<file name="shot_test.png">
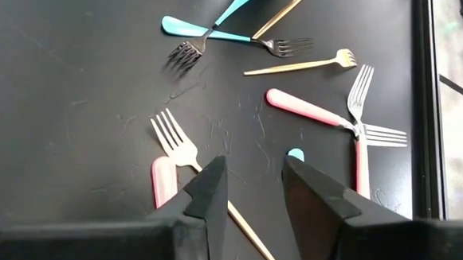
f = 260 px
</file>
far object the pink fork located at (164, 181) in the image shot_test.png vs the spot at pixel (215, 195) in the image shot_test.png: the pink fork located at (164, 181) in the image shot_test.png
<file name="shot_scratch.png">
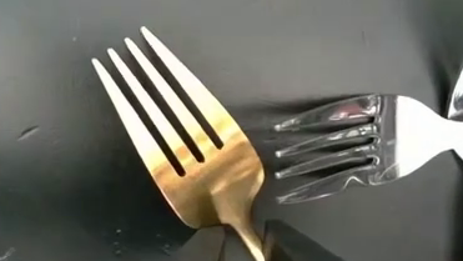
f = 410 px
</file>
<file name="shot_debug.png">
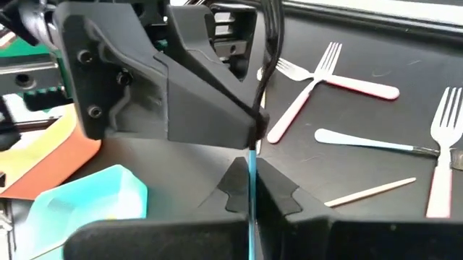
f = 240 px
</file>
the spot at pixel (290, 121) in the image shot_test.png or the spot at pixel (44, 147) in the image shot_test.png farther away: the spot at pixel (290, 121) in the image shot_test.png
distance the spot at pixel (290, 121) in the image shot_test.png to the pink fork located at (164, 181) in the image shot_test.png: 15 cm
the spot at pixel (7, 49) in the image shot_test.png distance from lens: 19 cm
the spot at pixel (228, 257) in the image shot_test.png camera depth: 22 cm
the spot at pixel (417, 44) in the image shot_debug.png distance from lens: 35 cm
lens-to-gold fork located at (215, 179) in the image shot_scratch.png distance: 10 cm
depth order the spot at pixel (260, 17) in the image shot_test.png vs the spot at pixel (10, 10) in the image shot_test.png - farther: the spot at pixel (260, 17) in the image shot_test.png
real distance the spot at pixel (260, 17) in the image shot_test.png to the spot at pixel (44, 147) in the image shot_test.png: 25 cm
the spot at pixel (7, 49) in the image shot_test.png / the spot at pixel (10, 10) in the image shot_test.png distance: 3 cm
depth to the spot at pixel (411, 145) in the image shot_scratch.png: 12 cm
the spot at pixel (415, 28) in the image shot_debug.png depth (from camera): 35 cm
